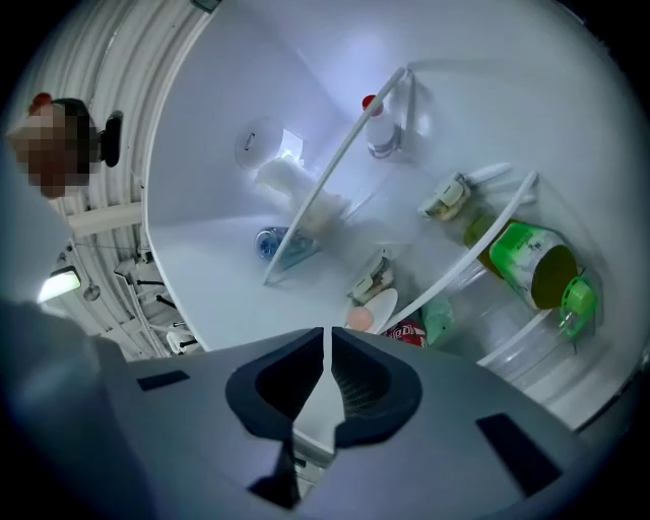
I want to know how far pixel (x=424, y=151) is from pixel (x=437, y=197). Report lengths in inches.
Around 5.1 in
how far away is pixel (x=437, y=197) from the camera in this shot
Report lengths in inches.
Around 9.2 in
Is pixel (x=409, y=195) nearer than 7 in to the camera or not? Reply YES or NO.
NO
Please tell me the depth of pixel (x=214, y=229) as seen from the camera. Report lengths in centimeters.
Around 30.7 cm
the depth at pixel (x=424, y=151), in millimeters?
Around 267 mm
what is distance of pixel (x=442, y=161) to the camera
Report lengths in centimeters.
Around 24.6 cm
